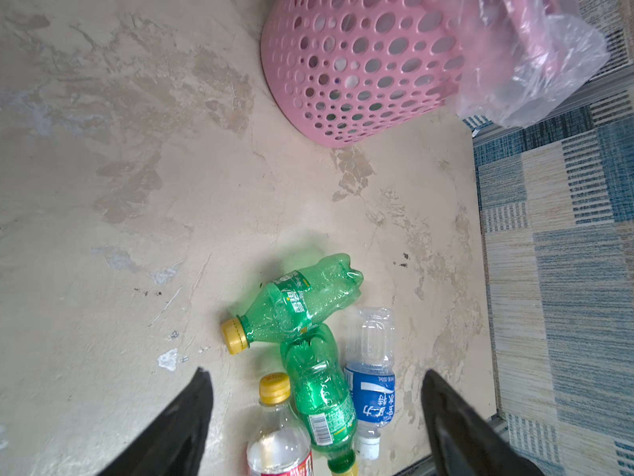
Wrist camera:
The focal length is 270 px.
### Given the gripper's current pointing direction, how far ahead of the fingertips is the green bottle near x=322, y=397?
107 millimetres

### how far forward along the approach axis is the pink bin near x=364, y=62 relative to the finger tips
220 millimetres

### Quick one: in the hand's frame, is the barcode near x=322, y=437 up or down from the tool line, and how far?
Down: 206 millimetres

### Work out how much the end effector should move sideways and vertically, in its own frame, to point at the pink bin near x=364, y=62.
Right: 47 millimetres, then up: 108 millimetres

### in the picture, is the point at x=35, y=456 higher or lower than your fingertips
Lower

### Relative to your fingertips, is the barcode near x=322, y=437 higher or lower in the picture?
Lower

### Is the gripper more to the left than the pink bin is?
Yes

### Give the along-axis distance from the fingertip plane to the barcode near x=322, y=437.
90 millimetres

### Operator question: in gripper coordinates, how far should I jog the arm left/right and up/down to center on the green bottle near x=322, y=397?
Right: 7 millimetres, then down: 172 millimetres

